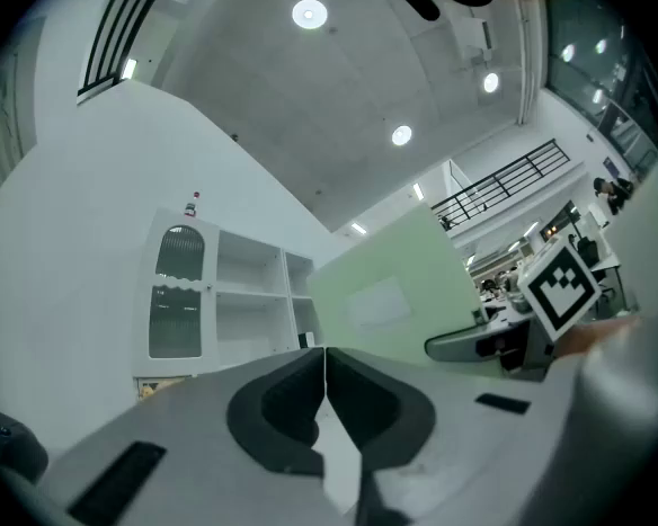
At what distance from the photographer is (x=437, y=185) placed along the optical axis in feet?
16.202

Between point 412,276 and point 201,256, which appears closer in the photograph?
point 412,276

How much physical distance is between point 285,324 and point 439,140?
18.277 feet

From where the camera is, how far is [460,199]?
3860mm

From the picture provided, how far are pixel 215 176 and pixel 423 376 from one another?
161.4 centimetres

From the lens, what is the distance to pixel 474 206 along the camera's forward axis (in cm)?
354.4

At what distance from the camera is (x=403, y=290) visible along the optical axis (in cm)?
20.6

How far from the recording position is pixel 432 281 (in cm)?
18.8

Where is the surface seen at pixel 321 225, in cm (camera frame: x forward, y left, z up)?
(219.1, 9.4, 48.9)

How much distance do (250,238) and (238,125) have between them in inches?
133.27

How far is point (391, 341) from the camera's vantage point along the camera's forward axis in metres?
0.207

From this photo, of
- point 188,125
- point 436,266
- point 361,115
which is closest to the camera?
point 436,266

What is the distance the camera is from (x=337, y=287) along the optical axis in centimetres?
25.7

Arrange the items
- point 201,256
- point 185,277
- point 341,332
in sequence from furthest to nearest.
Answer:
point 201,256 → point 185,277 → point 341,332

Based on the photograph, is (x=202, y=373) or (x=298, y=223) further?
(x=298, y=223)

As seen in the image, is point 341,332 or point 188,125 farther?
point 188,125

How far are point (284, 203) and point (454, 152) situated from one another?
18.067 feet

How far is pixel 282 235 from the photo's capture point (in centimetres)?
147.9

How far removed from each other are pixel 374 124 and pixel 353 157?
36.86 inches

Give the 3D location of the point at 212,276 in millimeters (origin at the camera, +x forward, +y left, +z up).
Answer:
(621, 486, -58)

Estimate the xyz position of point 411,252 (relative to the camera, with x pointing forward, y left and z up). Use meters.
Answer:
(0.205, -0.105, 0.013)

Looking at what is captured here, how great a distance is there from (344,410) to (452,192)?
714.1 cm

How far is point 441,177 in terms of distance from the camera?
4665mm
